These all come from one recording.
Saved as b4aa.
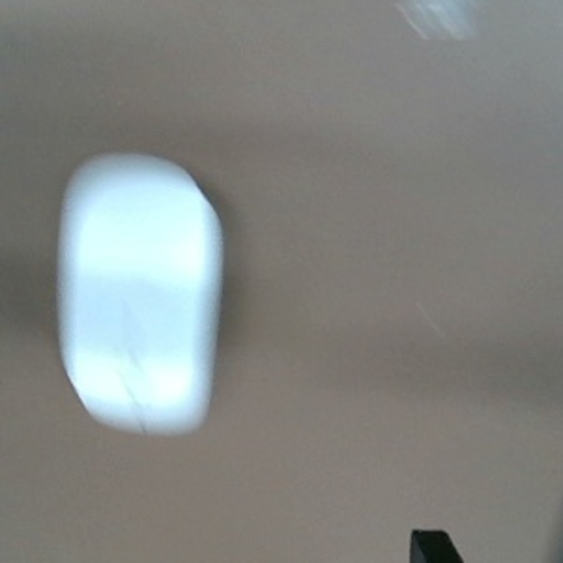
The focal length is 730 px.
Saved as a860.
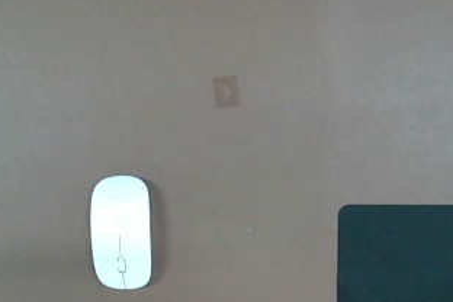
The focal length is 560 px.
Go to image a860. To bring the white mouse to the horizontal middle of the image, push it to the right.
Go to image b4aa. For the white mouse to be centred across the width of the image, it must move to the right.
